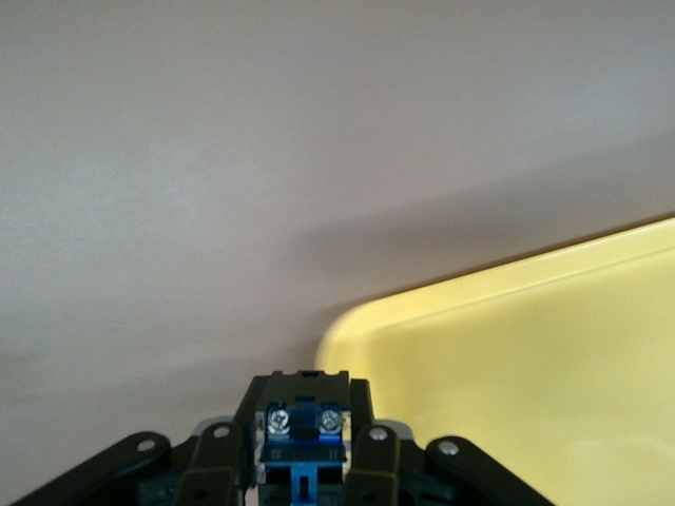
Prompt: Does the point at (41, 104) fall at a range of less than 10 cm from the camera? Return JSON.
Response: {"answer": false}

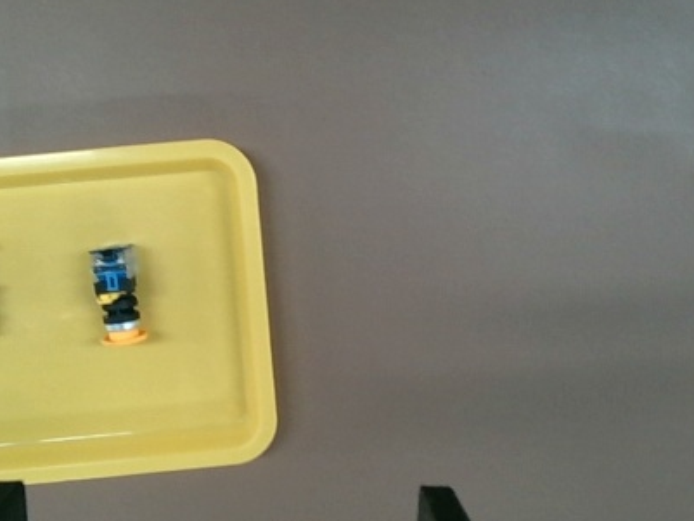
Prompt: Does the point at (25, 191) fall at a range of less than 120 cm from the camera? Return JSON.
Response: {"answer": true}

